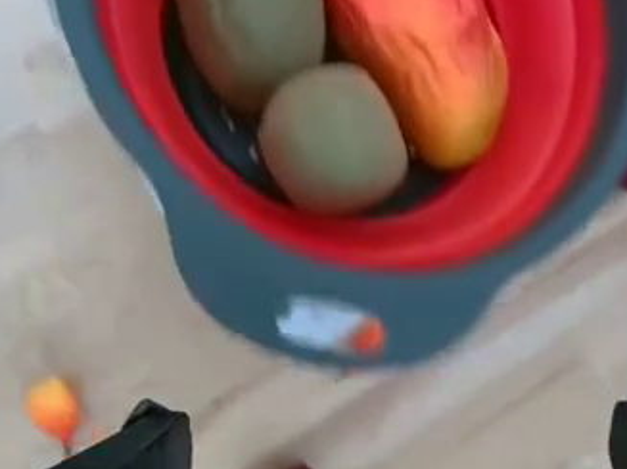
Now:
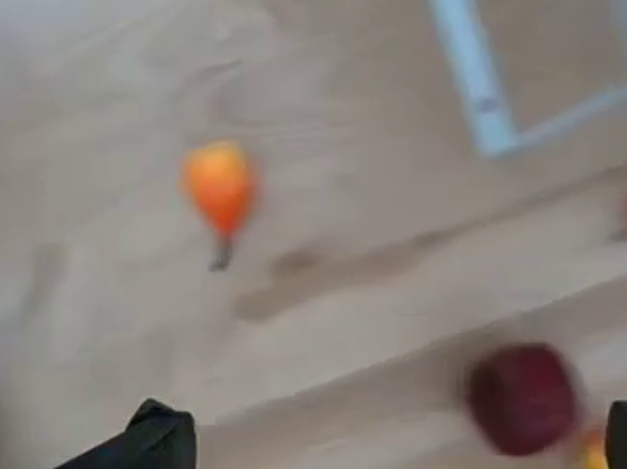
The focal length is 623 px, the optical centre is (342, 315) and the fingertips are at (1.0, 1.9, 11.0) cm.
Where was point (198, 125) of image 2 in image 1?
[30, 369]
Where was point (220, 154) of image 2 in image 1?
[53, 390]
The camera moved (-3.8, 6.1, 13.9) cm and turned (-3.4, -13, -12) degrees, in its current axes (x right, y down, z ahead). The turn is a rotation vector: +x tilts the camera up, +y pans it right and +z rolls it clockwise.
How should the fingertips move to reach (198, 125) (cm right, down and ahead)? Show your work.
Match in image 1: (30, 369)
Lens distortion: small
Without the rotation = (30, 369) rotated by (3.4, 13, 12) degrees = (190, 283)
Shift in y = 283 - 125 = 158 px
Pixels from centre = 283 - 315 = -32 px
Depth = (focal length · move down - pixels from centre · move ahead) / shift = (623 · 6.1 - (-32) · 13.9) / 158 = (3800.3 - (-444.8)) / 158 = 4245.1 / 158 = 26.9 cm
Right of the camera = (x - centre x) · depth / focal length = (198 - 342) · 26.9 / 623 = -6.2 cm
Down from the camera = (y - centre y) · depth / focal length = (125 - 315) · 26.9 / 623 = -8.2 cm
From the fingertips = (right, down, depth) - fingertips = (-6.2, -8.2, 26.9) - (1.0, 1.9, 11.0) = (-7.2, -10.1, 15.9) cm
Between the fingers? no
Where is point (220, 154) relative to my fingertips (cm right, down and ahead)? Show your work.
Match in image 1: (53, 390)
Lens distortion: small
Without the rotation = (53, 390) rotated by (3.4, 13, 12) degrees = (206, 306)
Shift in y = 306 - 154 = 152 px
Pixels from centre = 306 - 315 = -9 px
Depth = (focal length · move down - pixels from centre · move ahead) / shift = (623 · 6.1 - (-9) · 13.9) / 152 = (3800.3 - (-125.1)) / 152 = 3925.4 / 152 = 25.8 cm
Right of the camera = (x - centre x) · depth / focal length = (220 - 342) · 25.8 / 623 = -5.1 cm
Down from the camera = (y - centre y) · depth / focal length = (154 - 315) · 25.8 / 623 = -6.7 cm
From the fingertips = (right, down, depth) - fingertips = (-5.1, -6.7, 25.8) - (1.0, 1.9, 11.0) = (-6.1, -8.6, 14.8) cm
Between the fingers? no
